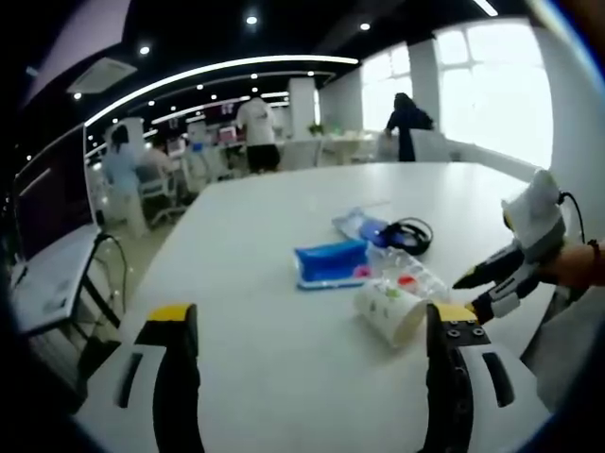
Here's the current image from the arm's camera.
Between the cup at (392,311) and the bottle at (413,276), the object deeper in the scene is the bottle.
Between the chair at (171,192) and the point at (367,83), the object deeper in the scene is the point at (367,83).
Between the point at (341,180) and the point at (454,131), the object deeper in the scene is the point at (454,131).
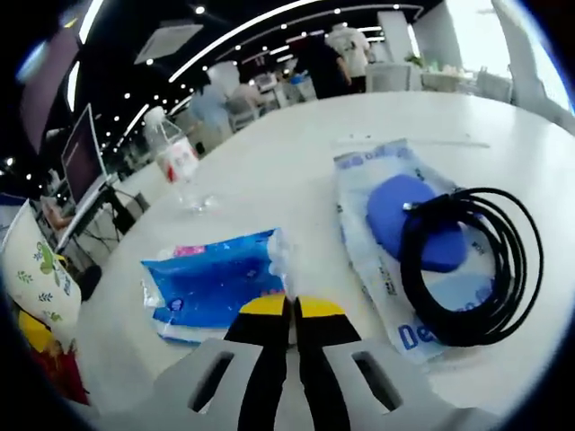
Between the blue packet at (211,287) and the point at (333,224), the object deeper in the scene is the point at (333,224).
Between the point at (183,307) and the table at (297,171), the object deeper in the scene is the table at (297,171).
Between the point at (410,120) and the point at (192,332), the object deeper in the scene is the point at (410,120).
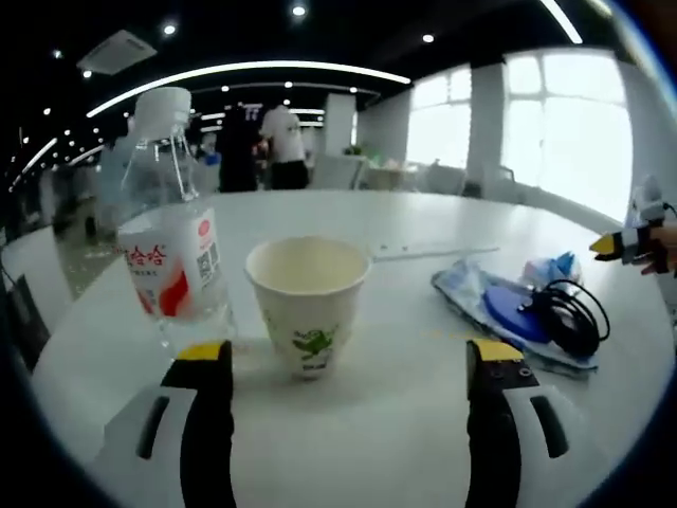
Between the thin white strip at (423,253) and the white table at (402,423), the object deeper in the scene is the thin white strip.
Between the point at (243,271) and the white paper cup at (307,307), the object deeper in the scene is the point at (243,271).
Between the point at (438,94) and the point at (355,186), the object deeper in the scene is the point at (438,94).
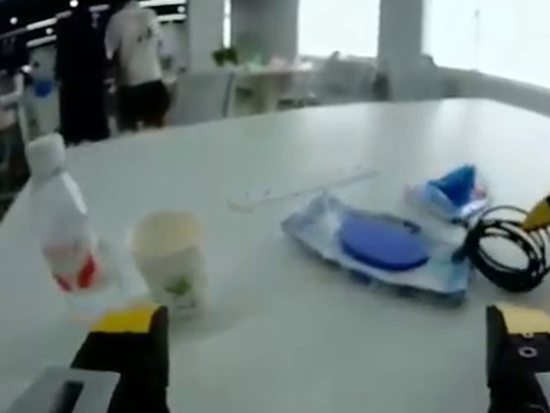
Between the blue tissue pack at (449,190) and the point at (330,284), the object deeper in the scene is the blue tissue pack at (449,190).
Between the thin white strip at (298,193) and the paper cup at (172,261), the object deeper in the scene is the thin white strip.
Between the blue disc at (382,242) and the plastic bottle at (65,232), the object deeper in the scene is the blue disc.
